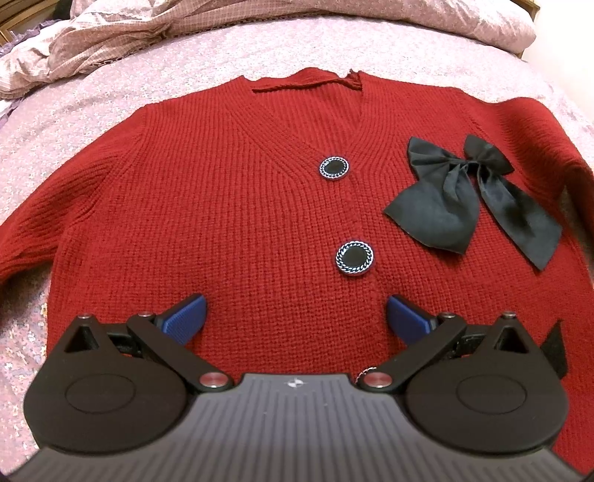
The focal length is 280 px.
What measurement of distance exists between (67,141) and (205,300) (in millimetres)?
311

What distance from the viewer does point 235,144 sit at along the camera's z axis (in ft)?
0.71

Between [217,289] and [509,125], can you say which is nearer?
[217,289]

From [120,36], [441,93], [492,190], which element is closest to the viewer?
[492,190]

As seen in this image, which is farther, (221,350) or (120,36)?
(120,36)

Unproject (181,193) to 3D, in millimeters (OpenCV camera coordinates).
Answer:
(-84, -28, 188)

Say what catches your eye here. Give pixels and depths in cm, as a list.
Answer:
- crumpled quilt (148, 26): 39.7 cm
- black bow (456, 200): 18.0 cm
- red knit cardigan (222, 207): 18.0 cm

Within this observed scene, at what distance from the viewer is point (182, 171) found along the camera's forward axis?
0.654ft

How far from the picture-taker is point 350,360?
13.0cm

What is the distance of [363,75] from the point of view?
0.928ft

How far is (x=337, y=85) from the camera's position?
0.26 meters

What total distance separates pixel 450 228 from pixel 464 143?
112mm

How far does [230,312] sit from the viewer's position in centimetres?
14.2

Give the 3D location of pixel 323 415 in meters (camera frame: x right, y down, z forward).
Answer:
(0.006, 0.038, 0.048)

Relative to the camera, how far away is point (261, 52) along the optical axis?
35.9 cm

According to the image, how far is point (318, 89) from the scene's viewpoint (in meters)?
0.27

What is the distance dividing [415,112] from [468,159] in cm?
7.9

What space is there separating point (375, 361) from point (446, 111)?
0.859 ft
